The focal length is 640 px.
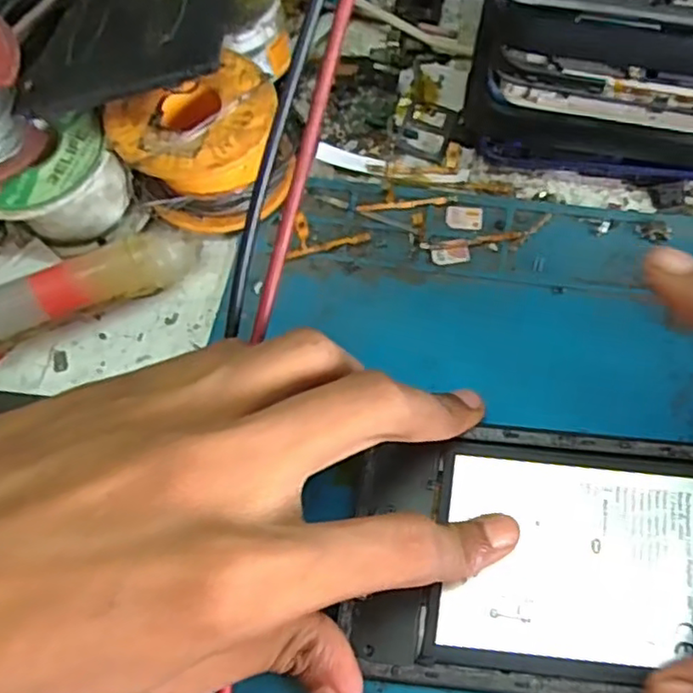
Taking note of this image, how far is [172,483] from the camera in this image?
4.98 inches

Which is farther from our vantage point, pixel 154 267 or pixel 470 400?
pixel 154 267

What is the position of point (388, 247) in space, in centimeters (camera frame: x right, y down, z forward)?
(1.7, -3.3, 23.0)

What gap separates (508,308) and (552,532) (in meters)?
0.079

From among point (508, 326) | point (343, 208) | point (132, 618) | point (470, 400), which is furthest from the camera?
point (343, 208)

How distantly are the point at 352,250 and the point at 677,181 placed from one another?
11.8 cm

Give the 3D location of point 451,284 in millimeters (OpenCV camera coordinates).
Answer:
(37, -20, 220)

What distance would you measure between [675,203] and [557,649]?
0.158 metres

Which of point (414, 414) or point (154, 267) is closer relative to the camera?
point (414, 414)

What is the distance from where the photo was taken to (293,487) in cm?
14.1

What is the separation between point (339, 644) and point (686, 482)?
0.107m

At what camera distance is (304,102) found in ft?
0.838

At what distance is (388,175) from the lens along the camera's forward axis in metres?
0.242

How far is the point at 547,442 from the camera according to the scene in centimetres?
18.0

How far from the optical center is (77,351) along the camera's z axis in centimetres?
23.5

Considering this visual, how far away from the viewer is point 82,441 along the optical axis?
13.8 centimetres

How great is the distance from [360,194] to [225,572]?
0.521ft

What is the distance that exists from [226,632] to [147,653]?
0.045ft

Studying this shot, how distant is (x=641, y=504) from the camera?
16.5cm

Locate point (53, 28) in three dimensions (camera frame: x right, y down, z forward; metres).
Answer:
(-0.096, -0.106, 0.262)

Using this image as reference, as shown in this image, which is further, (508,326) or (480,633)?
(508,326)

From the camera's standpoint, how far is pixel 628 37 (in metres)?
0.175

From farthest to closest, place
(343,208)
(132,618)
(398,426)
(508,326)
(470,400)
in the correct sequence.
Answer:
(343,208)
(508,326)
(470,400)
(398,426)
(132,618)
